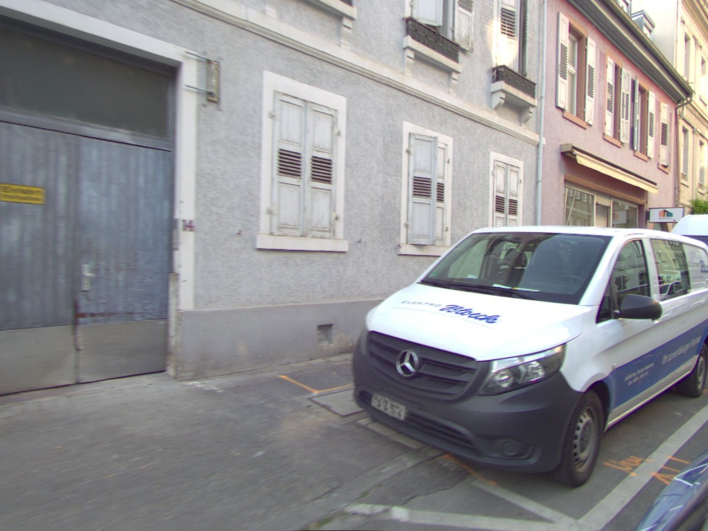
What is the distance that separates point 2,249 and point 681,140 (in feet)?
72.1

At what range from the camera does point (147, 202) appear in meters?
4.69

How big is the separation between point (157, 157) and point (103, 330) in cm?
186

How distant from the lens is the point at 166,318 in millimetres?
4841

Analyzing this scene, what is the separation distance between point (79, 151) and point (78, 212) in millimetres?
577

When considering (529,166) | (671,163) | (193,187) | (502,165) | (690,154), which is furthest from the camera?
(690,154)

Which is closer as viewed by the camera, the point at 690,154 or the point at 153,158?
the point at 153,158

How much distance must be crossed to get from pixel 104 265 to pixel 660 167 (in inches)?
735

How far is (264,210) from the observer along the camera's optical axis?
5.46 metres

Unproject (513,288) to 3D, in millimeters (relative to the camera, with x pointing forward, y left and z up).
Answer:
(3519, -1247, -175)

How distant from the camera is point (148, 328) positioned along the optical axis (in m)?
4.74

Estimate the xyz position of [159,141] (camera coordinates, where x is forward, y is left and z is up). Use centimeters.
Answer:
(477, 216, 133)

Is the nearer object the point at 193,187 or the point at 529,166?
the point at 193,187

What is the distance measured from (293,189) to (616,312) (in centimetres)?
385

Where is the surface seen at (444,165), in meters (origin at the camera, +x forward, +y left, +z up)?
(7.85, -1.59, 1.71)

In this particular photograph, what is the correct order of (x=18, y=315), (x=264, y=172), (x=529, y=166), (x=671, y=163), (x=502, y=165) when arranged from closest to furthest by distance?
(x=18, y=315), (x=264, y=172), (x=502, y=165), (x=529, y=166), (x=671, y=163)

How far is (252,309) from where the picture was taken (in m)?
5.30

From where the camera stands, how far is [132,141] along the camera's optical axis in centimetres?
457

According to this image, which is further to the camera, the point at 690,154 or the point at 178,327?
the point at 690,154

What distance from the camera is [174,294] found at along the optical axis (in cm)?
478

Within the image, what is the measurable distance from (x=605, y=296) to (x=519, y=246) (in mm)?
1096

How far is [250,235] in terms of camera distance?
530cm

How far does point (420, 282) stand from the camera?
167 inches
